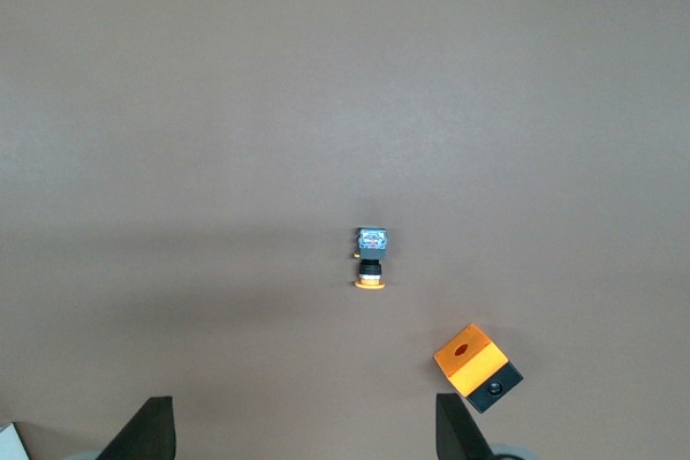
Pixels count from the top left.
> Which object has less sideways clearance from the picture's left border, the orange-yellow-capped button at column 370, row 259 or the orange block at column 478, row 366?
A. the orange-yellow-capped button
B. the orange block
A
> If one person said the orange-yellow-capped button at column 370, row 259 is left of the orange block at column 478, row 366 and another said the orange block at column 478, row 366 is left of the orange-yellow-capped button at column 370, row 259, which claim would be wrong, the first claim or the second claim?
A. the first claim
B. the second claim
B
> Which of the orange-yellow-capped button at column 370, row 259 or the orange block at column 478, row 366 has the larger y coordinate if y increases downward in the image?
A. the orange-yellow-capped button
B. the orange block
B
